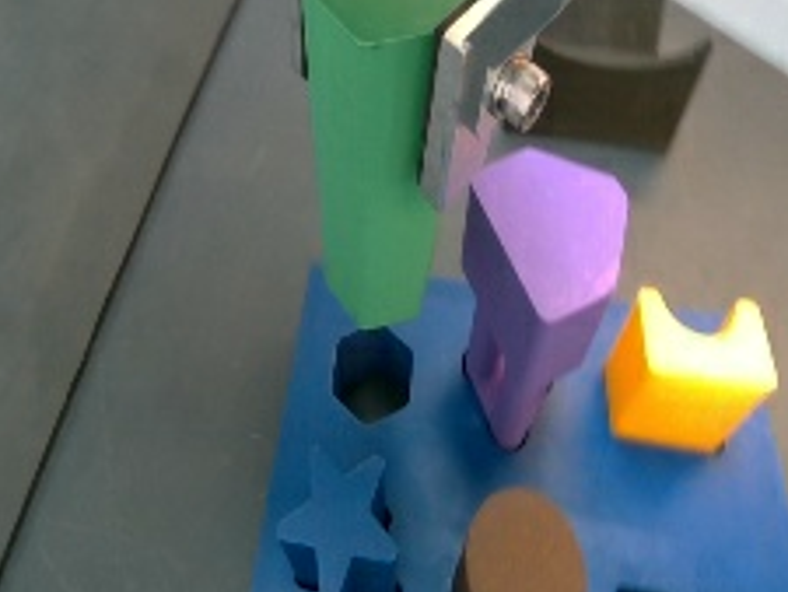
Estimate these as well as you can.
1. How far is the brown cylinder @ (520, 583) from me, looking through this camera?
18.5 cm
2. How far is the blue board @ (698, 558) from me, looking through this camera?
22.9 cm
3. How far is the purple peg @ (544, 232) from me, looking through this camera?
19.0 cm
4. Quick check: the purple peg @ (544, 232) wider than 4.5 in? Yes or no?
no
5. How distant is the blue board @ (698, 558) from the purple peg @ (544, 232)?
13.7 cm
